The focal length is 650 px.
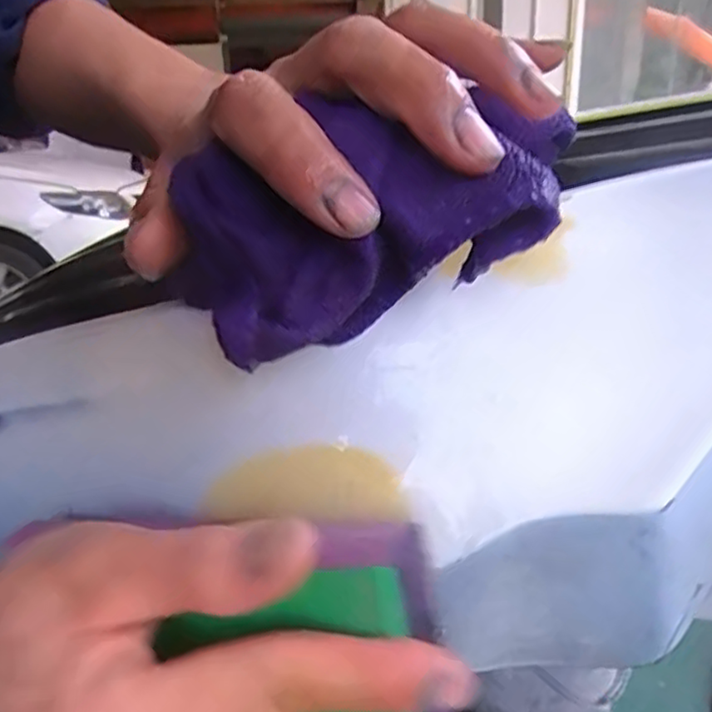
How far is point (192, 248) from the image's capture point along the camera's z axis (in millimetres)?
190

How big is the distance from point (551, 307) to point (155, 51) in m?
0.245

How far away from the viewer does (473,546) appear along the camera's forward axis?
186mm

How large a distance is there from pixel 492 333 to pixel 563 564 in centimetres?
7.1

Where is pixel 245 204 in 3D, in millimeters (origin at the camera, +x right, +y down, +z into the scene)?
(-30, -42, 179)

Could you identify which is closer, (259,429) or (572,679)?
(259,429)

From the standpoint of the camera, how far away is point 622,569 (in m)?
0.184

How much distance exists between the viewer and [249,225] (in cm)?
17.8

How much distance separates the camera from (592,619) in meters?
0.193

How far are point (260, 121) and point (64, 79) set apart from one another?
0.745ft

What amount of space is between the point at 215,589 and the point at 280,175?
0.106m

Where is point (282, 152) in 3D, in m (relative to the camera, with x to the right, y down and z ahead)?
(-0.019, -0.052, 0.166)

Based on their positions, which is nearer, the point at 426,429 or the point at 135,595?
the point at 135,595

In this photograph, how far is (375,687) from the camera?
0.522ft

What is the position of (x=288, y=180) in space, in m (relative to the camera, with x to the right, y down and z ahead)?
(-0.017, -0.045, 0.167)

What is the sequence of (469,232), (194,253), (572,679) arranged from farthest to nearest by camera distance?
(572,679)
(194,253)
(469,232)

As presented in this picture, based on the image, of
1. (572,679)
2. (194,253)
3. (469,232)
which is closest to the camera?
(469,232)

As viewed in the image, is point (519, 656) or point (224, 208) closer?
point (224, 208)

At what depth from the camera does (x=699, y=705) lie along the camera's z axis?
1.196 meters

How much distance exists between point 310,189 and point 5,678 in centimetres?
14.0

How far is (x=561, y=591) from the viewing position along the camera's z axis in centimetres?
19.4

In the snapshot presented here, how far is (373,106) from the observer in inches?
6.95

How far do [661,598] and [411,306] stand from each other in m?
0.110
